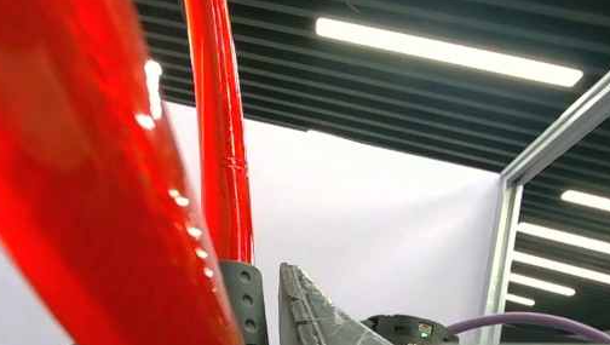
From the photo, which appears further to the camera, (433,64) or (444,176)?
(433,64)

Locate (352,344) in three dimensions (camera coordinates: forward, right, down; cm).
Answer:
(8.7, 0.8, 2.9)

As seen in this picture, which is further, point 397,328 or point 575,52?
point 575,52

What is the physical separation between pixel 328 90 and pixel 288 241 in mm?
2130

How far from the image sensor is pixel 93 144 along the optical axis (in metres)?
0.049

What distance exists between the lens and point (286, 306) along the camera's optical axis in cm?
10.9

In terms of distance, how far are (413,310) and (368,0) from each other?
179.4 cm

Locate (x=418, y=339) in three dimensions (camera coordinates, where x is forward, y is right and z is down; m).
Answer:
(0.288, 0.061, 0.091)

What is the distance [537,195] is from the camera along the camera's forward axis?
11.810 ft

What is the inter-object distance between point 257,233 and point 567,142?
515 mm

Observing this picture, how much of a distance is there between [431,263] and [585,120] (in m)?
0.313

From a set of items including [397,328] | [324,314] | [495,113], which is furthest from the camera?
[495,113]

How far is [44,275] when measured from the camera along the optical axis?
0.052 m

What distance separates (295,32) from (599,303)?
12.660 feet

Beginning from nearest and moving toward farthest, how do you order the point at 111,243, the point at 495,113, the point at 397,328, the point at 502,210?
the point at 111,243, the point at 397,328, the point at 502,210, the point at 495,113

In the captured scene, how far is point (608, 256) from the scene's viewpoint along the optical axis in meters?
4.017

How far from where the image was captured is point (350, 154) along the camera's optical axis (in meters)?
0.976

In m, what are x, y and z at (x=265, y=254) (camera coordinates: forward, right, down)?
(0.903, -0.070, 0.144)

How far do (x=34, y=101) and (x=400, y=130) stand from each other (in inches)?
122.86

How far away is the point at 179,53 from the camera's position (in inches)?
116.49

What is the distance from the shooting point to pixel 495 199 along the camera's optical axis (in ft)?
3.130

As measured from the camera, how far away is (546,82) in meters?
2.472

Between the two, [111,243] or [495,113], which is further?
[495,113]
